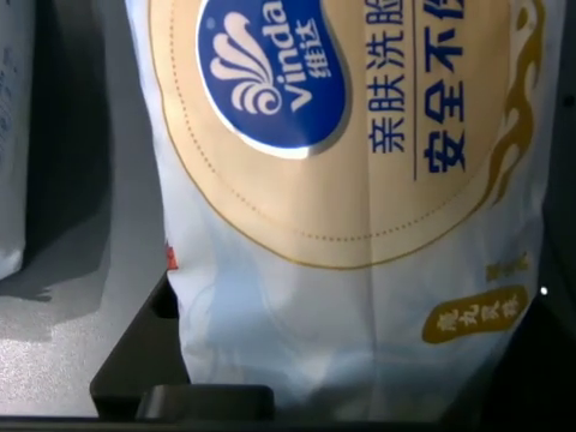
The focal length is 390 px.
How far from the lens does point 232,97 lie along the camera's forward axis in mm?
64

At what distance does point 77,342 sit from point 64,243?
44mm

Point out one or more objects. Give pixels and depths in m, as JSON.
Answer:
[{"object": "held pack", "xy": [360, 179], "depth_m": 0.066}]

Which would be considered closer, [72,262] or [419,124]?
[419,124]

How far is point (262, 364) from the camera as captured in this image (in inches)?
2.99

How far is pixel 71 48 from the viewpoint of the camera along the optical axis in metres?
0.219

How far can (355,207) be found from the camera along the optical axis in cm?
6.8

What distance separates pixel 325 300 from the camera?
7.3cm

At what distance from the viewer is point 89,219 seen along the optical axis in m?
0.183

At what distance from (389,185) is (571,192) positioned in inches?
5.67

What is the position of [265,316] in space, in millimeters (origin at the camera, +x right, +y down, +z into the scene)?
(-4, 19, 76)

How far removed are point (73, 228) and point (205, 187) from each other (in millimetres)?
135

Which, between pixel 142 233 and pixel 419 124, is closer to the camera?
pixel 419 124

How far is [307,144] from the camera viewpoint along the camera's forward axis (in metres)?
0.064

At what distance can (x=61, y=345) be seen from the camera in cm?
16.2

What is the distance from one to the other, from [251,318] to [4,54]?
0.482 feet

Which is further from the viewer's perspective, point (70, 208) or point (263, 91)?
point (70, 208)

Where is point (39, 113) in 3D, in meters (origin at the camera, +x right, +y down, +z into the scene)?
(-0.125, -0.052, 0.202)
